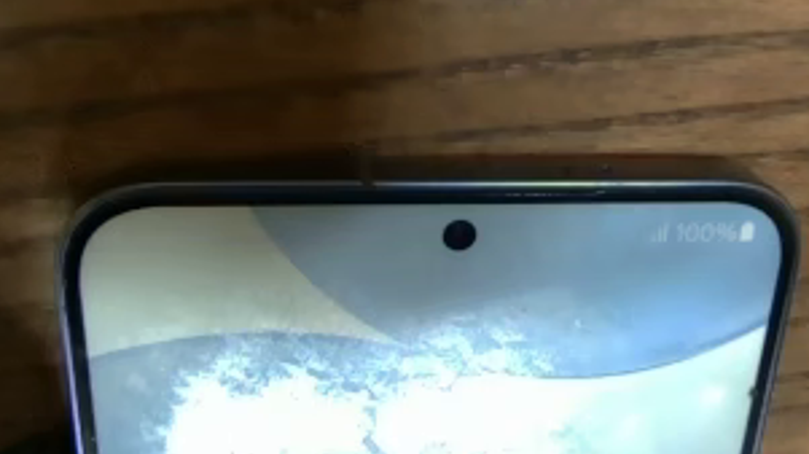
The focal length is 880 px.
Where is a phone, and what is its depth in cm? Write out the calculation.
Location: (417, 377)
Edges: (73, 409), (764, 409)
Apparent size = 764 − 73 = 691 px
Real size ≈ 7.5 cm
Distance = focal length × real size ÷ apparent size = 880 × 7.5 ÷ 691 = 9.6 cm
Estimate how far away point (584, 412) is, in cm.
9.6
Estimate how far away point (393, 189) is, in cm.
8.6
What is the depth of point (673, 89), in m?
0.09
